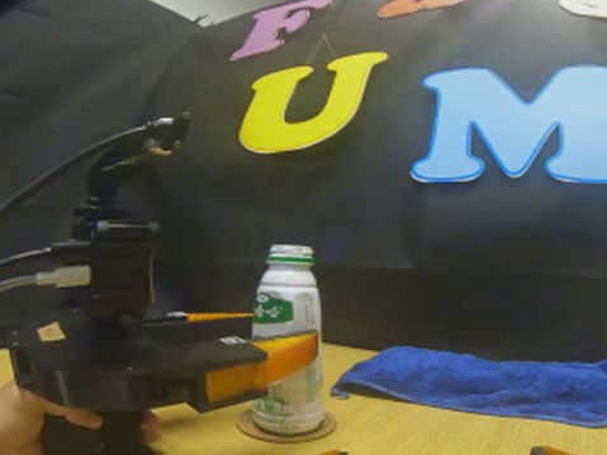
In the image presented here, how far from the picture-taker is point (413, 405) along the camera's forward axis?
1.297 ft

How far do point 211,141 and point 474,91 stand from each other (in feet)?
2.014

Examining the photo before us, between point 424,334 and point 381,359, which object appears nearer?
point 381,359

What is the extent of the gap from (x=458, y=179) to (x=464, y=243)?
0.408ft

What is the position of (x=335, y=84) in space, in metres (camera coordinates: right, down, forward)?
(0.050, -0.351, 0.835)

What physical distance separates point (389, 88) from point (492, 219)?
379 millimetres

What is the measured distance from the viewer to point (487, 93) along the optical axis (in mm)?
649

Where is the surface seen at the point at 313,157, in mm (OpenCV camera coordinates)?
(15, -158, 807)

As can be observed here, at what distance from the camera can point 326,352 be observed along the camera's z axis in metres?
0.667

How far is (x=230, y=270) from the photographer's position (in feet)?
2.699

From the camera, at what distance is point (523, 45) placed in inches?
25.22

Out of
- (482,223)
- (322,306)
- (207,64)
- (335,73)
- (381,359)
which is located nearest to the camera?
(381,359)

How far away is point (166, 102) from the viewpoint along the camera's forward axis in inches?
44.81

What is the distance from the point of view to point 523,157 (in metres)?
0.579

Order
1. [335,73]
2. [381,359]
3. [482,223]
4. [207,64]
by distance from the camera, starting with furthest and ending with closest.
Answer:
[207,64], [335,73], [482,223], [381,359]

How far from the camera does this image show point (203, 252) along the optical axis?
87.8cm

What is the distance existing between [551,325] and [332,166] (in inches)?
20.06

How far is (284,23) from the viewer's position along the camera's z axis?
3.509 feet

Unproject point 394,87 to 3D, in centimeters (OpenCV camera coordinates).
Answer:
(16.2, -32.6, 76.8)

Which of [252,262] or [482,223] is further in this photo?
[252,262]

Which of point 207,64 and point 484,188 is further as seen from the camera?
point 207,64

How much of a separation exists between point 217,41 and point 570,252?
1.188 m

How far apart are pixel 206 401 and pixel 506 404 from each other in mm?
333
